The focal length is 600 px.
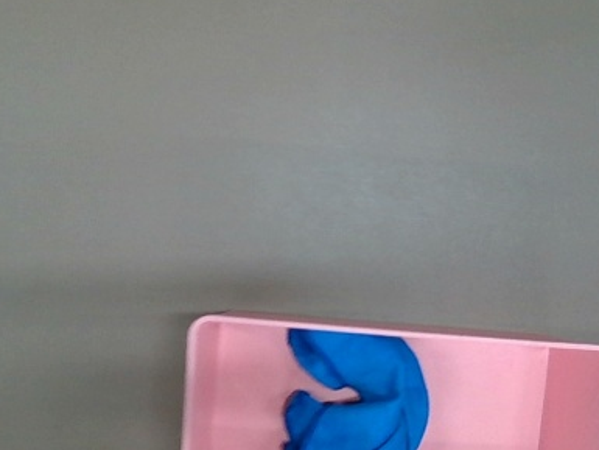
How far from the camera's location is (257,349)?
534mm

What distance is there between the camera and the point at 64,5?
1.752 ft

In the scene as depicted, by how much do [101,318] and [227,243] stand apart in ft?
0.423

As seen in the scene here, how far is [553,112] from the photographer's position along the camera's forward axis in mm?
539

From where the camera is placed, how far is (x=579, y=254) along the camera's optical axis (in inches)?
21.18

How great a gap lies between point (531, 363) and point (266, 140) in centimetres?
31.4

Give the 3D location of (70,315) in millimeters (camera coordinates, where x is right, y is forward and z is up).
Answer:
(-201, 532, -80)

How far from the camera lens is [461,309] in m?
0.537

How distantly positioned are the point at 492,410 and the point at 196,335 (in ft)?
0.935

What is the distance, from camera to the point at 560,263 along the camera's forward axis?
538 mm

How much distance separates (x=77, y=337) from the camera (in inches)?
20.93

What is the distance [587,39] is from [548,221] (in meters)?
0.165

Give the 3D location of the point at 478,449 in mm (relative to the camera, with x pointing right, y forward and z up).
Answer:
(166, 536, -208)

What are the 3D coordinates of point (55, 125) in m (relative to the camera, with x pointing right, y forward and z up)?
(-0.209, 0.533, 0.084)

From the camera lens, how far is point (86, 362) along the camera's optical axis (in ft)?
1.744

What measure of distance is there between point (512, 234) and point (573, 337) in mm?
112

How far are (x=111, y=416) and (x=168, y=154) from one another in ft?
0.779

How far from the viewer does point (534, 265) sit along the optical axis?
0.537 m
